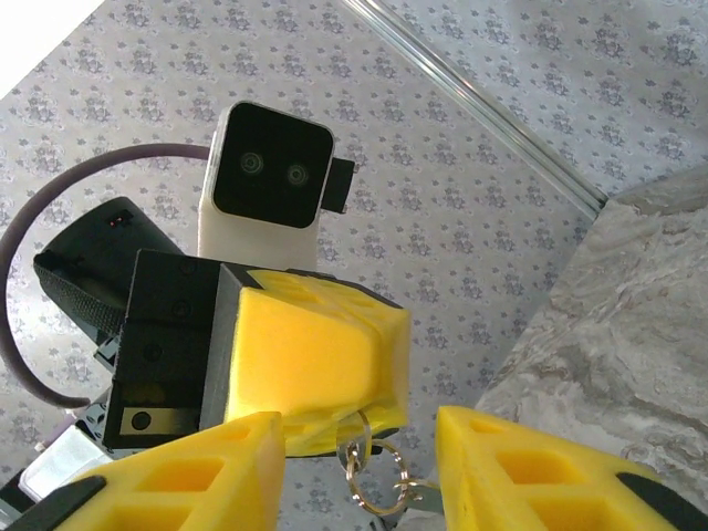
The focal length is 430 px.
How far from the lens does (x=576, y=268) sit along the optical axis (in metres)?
0.738

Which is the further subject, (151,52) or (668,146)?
(151,52)

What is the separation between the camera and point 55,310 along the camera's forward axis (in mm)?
695

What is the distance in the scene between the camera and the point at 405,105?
32.64 inches

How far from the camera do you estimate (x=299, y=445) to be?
0.368 feet

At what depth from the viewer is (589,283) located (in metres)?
0.676

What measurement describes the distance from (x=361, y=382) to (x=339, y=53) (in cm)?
84.0

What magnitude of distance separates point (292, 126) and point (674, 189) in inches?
27.87

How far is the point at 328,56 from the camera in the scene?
809mm

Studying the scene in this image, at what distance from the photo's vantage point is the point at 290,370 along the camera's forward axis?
0.321 ft

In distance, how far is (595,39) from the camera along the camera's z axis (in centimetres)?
60.6

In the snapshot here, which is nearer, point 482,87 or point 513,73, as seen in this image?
point 513,73

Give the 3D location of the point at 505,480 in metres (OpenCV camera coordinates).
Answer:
(0.022, 0.031, 0.062)

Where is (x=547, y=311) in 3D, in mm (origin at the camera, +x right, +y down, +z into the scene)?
(323, 76, 725)

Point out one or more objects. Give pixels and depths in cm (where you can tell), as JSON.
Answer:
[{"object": "metal corner post", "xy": [488, 111], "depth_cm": 83.7}, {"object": "key ring", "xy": [375, 483]}]

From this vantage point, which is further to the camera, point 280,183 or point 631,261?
point 631,261

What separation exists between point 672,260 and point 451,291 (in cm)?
35.0

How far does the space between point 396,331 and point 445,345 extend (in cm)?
72.8
